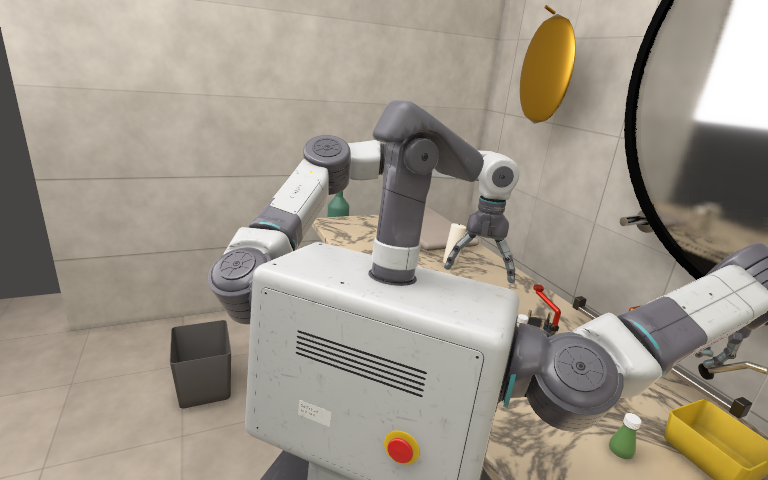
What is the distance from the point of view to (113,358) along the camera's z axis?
7.575 feet

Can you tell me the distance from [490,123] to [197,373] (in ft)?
7.814

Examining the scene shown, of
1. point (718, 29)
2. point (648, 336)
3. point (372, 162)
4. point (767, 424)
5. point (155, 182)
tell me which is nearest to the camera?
point (648, 336)

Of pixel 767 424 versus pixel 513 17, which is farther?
pixel 513 17

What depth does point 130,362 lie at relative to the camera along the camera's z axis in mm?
2291

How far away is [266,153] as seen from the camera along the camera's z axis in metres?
2.545

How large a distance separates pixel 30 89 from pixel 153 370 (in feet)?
4.859

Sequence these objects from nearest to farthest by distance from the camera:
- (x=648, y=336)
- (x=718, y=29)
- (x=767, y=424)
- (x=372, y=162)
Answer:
(x=648, y=336) → (x=372, y=162) → (x=718, y=29) → (x=767, y=424)

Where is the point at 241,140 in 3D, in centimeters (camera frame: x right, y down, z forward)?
(-81.9, -57.2, 246.3)

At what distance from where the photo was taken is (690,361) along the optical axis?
1873mm

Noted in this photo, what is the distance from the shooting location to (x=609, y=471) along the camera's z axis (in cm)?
86.7

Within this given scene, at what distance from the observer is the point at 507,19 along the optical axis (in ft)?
9.069

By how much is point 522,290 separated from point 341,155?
97.0 centimetres

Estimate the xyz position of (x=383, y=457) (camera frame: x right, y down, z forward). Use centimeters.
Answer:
(-0.1, 28.3, 55.8)

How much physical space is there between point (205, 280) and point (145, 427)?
0.977 meters

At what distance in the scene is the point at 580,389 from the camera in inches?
19.87

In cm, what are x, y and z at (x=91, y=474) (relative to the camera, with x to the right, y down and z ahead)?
(-114.9, 92.1, 168.4)

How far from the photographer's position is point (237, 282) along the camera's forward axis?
2.191 ft

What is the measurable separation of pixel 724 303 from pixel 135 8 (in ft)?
8.238

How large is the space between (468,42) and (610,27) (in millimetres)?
912

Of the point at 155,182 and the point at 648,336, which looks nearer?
the point at 648,336

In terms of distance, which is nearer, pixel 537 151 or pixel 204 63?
pixel 204 63

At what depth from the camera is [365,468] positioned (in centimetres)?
57.2
